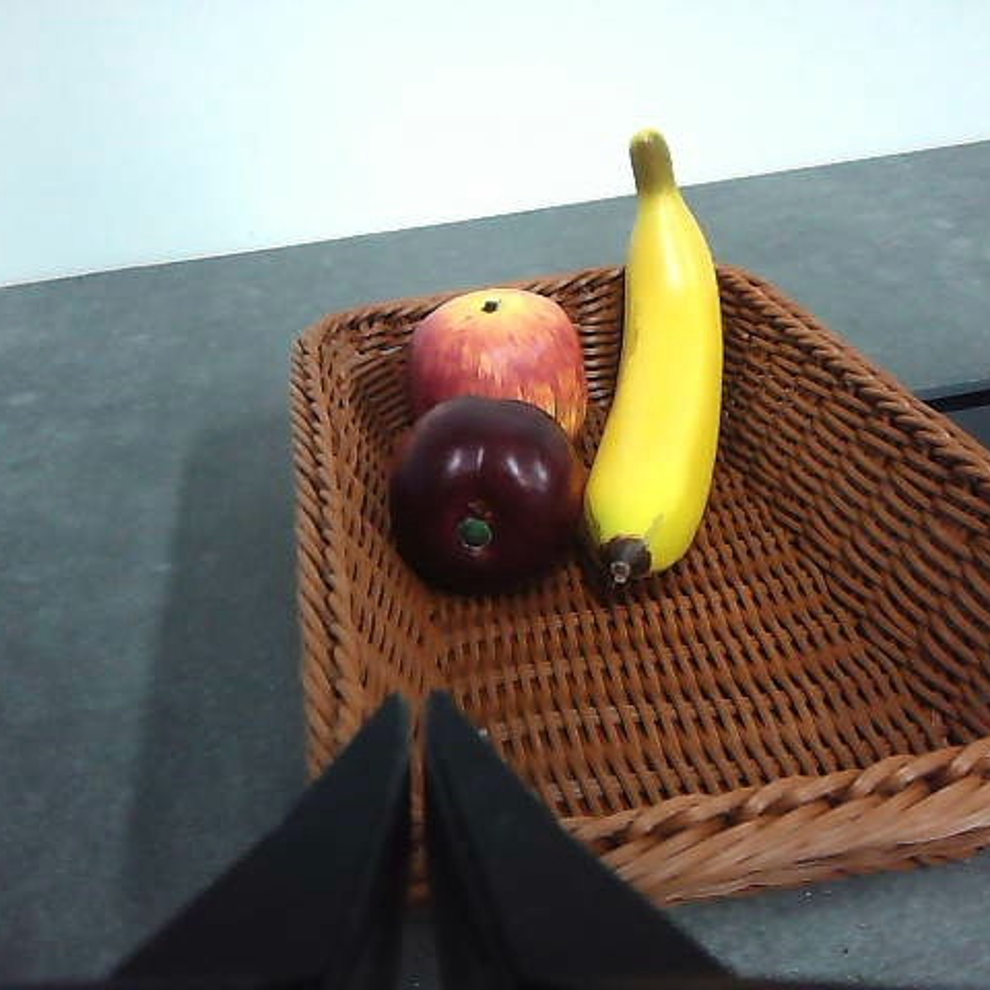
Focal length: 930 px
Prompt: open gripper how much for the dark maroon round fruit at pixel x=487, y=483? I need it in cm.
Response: 6.2

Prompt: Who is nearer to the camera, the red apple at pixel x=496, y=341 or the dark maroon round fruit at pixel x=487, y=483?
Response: dark maroon round fruit

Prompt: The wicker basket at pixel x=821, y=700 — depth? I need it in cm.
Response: 26.9

